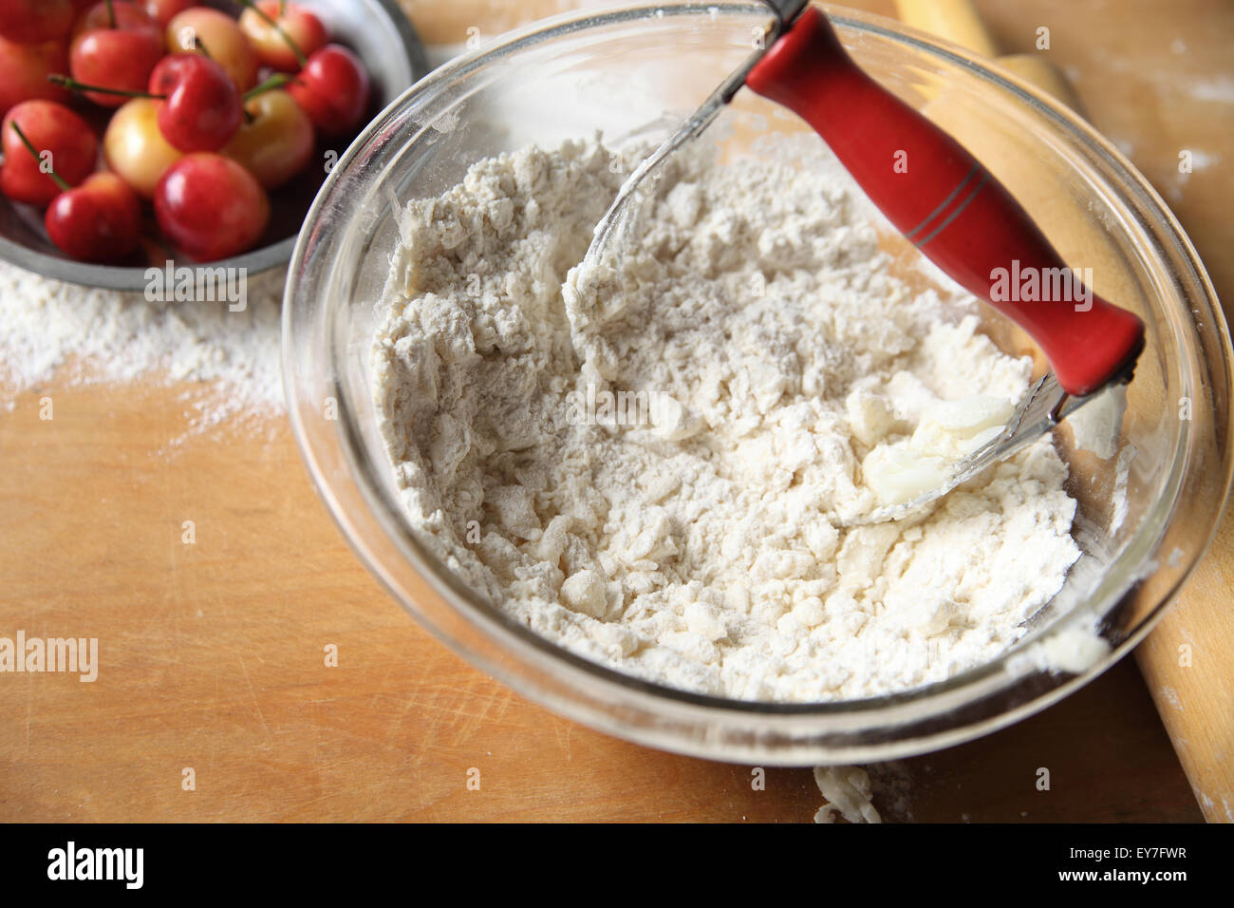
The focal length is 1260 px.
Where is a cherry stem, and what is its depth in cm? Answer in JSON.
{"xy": [98, 87], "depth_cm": 32.3}
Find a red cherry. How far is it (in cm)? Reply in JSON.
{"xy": [211, 206], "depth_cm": 31.1}
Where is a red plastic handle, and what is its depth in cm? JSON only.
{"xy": [949, 205], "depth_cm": 23.4}
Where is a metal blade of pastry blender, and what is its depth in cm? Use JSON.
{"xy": [998, 448], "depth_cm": 26.0}
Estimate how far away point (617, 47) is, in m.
0.30
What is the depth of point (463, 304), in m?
0.27
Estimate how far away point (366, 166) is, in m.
0.27
